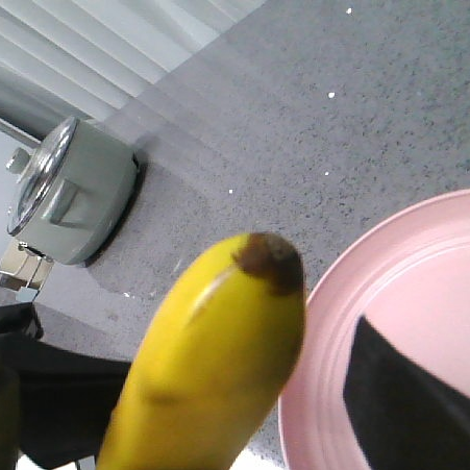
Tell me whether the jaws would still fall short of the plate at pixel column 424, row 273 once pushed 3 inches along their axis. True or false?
True
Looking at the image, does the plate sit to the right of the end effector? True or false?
True
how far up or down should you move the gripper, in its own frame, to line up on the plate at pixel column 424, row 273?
Down: 2.1 inches
